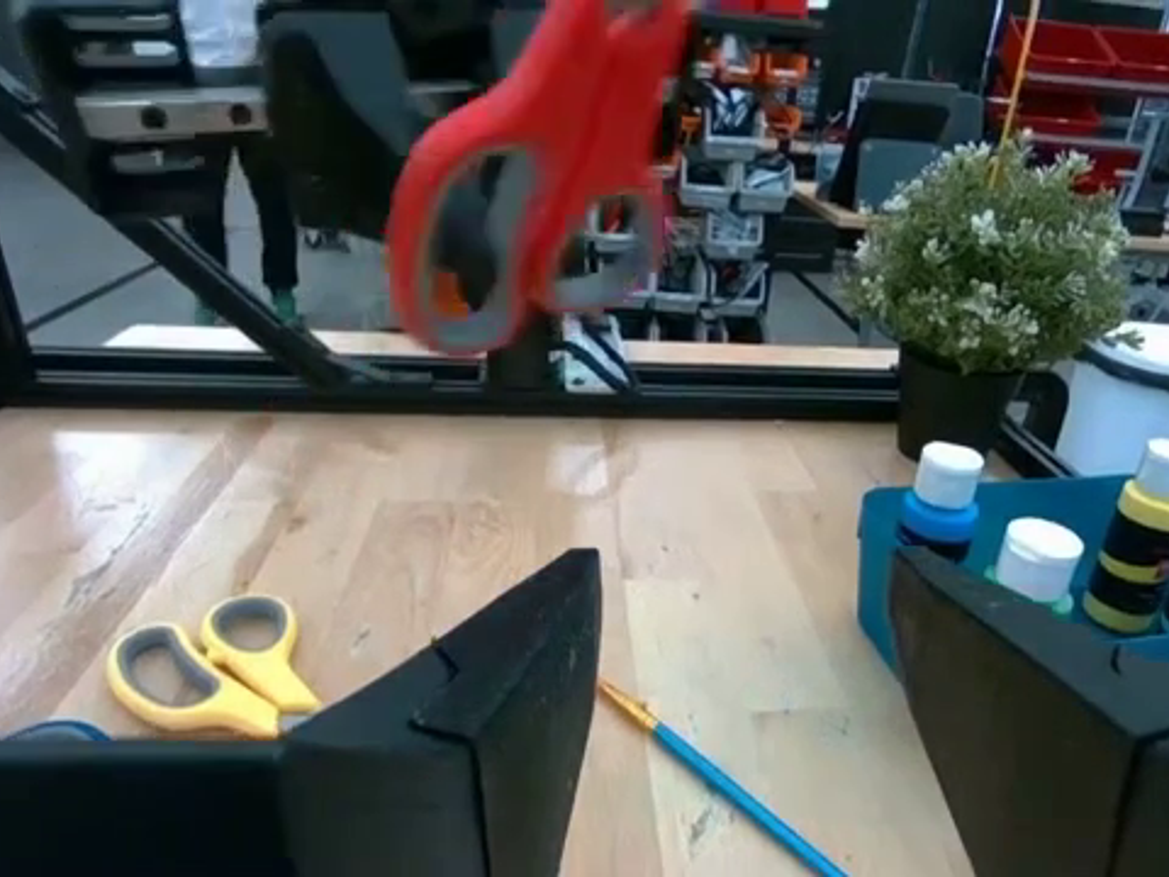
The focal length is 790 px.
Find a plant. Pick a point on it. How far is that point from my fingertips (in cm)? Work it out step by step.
Where the fingertips would meet: pixel (743, 580), depth ≈ 10.9 cm
Plant: pixel (989, 283), depth ≈ 47.0 cm
Forward = object depth − fingertip depth = 47.0 − 10.9 = 36.1 cm
Right of the fingertips ≈ 18.2 cm
Down from the fingertips ≈ -11.5 cm
Straight-line distance = √(forward² + right² + down²) = √(36.1² + 18.2² + (-11.5)²) = 42.0 cm
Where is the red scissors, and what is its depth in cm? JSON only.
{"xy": [568, 113], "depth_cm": 15.8}
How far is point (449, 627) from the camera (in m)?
0.376
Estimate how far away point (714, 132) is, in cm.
204.6
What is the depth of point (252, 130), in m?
0.212
